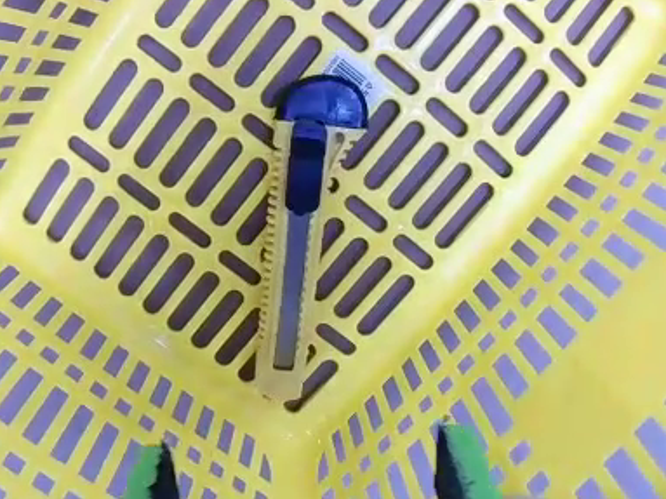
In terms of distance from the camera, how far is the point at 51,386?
0.220 m

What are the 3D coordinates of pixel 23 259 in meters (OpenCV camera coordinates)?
(-0.139, 0.004, 0.260)

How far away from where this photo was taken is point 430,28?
0.247 m

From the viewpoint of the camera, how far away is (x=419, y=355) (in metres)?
0.271

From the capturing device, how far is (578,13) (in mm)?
250

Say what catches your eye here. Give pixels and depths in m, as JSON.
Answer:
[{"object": "yellow-and-black box cutter", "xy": [298, 249], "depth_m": 0.256}]

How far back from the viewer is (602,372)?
0.183 meters

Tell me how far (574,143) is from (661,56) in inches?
2.28

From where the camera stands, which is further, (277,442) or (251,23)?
(277,442)

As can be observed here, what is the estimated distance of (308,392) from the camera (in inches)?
11.61

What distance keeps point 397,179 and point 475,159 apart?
3.5 cm

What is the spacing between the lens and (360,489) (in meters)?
0.243

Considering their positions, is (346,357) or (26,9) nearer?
(26,9)

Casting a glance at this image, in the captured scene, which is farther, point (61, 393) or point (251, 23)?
point (251, 23)

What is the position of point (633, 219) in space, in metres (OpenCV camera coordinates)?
(0.109, -0.011, 0.210)

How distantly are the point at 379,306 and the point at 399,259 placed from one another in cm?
2.4

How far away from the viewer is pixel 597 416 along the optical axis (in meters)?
0.174

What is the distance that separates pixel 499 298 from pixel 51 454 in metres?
0.182
